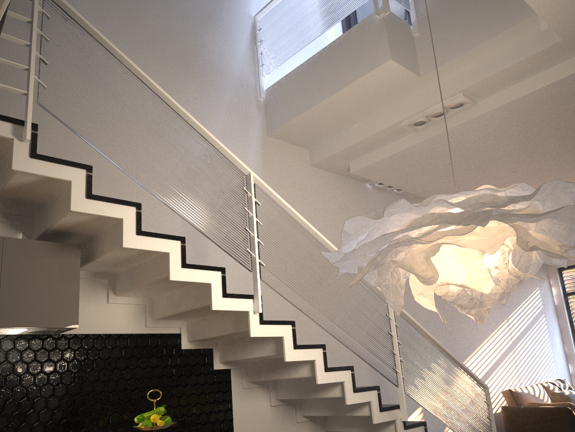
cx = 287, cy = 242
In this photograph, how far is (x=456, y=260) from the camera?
1.86 meters

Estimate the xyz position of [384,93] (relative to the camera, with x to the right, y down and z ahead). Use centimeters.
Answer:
(89, -137, 455)

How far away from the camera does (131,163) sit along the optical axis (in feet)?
9.58

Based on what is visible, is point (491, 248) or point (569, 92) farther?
point (569, 92)

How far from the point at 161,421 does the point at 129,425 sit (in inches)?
17.0

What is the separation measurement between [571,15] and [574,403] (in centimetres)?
576

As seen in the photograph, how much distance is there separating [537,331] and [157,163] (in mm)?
7816

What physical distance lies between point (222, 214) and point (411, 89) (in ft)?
7.61

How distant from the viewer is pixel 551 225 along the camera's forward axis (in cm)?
189

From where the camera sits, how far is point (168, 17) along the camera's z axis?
4650mm

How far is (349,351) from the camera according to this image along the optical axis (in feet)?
17.1

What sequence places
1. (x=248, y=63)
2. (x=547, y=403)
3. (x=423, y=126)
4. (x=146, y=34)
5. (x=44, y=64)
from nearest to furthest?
1. (x=44, y=64)
2. (x=146, y=34)
3. (x=423, y=126)
4. (x=248, y=63)
5. (x=547, y=403)

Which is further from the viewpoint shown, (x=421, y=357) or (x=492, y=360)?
(x=492, y=360)

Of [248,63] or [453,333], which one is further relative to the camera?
[453,333]

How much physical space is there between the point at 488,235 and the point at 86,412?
9.16 feet

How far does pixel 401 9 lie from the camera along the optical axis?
232 inches

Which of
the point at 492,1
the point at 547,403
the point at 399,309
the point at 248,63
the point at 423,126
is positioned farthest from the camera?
the point at 547,403

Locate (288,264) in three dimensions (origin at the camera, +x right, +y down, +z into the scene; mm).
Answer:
(6, 149, 3589)

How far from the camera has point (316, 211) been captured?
213 inches

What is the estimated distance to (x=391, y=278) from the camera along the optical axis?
2099 millimetres

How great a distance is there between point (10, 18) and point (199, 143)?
176 centimetres

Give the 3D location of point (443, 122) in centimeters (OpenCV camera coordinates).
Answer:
(147, -114, 469)

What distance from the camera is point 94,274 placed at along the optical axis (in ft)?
11.7
